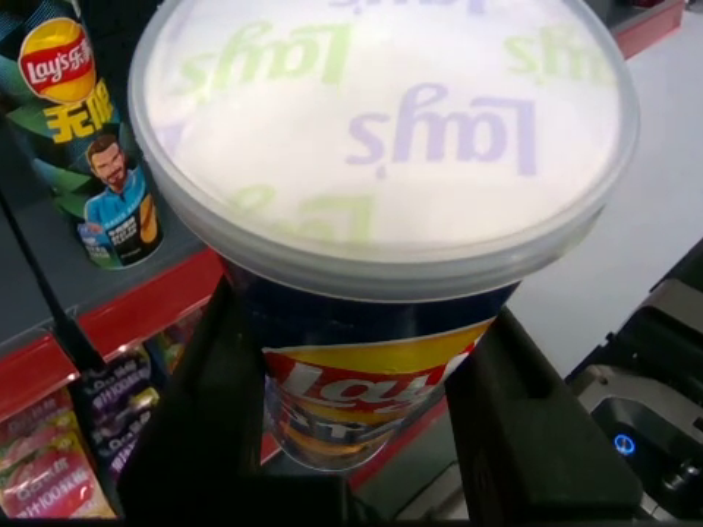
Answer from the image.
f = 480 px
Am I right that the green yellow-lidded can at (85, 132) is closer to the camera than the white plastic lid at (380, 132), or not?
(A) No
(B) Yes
(A)
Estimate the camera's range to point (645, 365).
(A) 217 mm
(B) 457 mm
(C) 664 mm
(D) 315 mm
(B)
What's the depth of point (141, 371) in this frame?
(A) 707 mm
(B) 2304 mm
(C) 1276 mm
(A)
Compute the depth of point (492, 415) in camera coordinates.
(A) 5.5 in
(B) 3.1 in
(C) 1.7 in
(B)
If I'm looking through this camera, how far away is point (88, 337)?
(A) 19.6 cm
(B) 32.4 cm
(B)
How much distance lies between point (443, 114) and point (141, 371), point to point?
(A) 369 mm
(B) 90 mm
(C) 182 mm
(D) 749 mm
(D)
